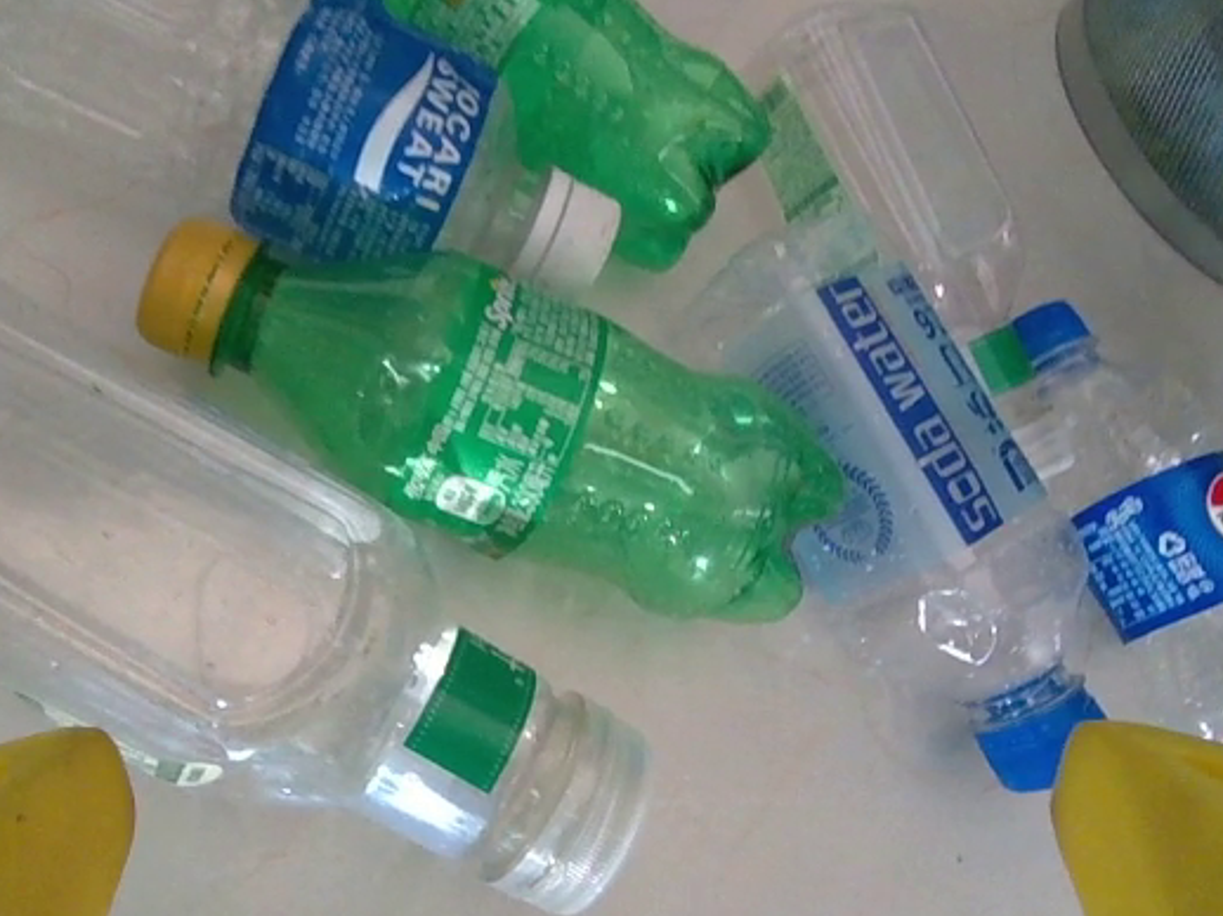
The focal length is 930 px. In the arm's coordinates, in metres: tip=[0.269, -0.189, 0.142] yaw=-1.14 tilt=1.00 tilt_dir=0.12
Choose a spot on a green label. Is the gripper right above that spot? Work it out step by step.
Green label: pixel (471, 723)
Spot straight below the gripper: (372, 837)
Error right in the image ~ 0.013 m
Error up in the image ~ 0.018 m
Image right, in the arm's axes = (cos(yaw), sin(yaw)) = (cos(-1.14), sin(-1.14)) = (0.418, -0.909)
Image up, in the arm's axes = (-sin(yaw), cos(yaw)) = (0.909, 0.418)
Move = error right * image right + error up * image up = 0.013 * (0.418, -0.909) + 0.018 * (0.909, 0.418) = (0.022, -0.004) m
New position = tip + move = (0.269, -0.189) + (0.022, -0.004) = (0.291, -0.193) m
Distance to move = sqrt(0.022**2 + (-0.004)**2) = 0.022 m
Lined up (within 0.02 m)? 0.022 >= 0.02, so no
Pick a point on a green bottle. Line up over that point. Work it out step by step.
Green bottle: pixel (487, 407)
Spot straight below the gripper: (372, 837)
Error right in the image ~ 0.010 m
Error up in the image ~ 0.078 m
Image right, in the arm's axes = (cos(yaw), sin(yaw)) = (cos(-1.14), sin(-1.14)) = (0.418, -0.909)
Image up, in the arm's axes = (-sin(yaw), cos(yaw)) = (0.909, 0.418)
Move = error right * image right + error up * image up = 0.010 * (0.418, -0.909) + 0.078 * (0.909, 0.418) = (0.075, 0.024) m
New position = tip + move = (0.269, -0.189) + (0.075, 0.024) = (0.344, -0.165) m
Distance to move = sqrt(0.075**2 + 0.024**2) = 0.079 m
Lined up already (within 0.02 m)? 0.079 >= 0.02, so no
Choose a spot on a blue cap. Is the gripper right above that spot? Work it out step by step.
Blue cap: pixel (1049, 329)
Spot straight below the gripper: (372, 837)
Error right in the image ~ 0.210 m
Error up in the image ~ 0.159 m
Image right, in the arm's axes = (cos(yaw), sin(yaw)) = (cos(-1.14), sin(-1.14)) = (0.418, -0.909)
Image up, in the arm's axes = (-sin(yaw), cos(yaw)) = (0.909, 0.418)
Move = error right * image right + error up * image up = 0.210 * (0.418, -0.909) + 0.159 * (0.909, 0.418) = (0.232, -0.124) m
New position = tip + move = (0.269, -0.189) + (0.232, -0.124) = (0.501, -0.313) m
Distance to move = sqrt(0.232**2 + (-0.124)**2) = 0.263 m
Lined up (within 0.02 m)? 0.263 >= 0.02, so no
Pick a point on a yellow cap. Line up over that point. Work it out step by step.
Yellow cap: pixel (204, 258)
Spot straight below the gripper: (372, 837)
Error right in the image ~ -0.049 m
Error up in the image ~ 0.107 m
Image right, in the arm's axes = (cos(yaw), sin(yaw)) = (cos(-1.14), sin(-1.14)) = (0.418, -0.909)
Image up, in the arm's axes = (-sin(yaw), cos(yaw)) = (0.909, 0.418)
Move = error right * image right + error up * image up = -0.049 * (0.418, -0.909) + 0.107 * (0.909, 0.418) = (0.077, 0.089) m
New position = tip + move = (0.269, -0.189) + (0.077, 0.089) = (0.346, -0.100) m
Distance to move = sqrt(0.077**2 + 0.089**2) = 0.118 m
Lined up already (within 0.02 m)? 0.118 >= 0.02, so no
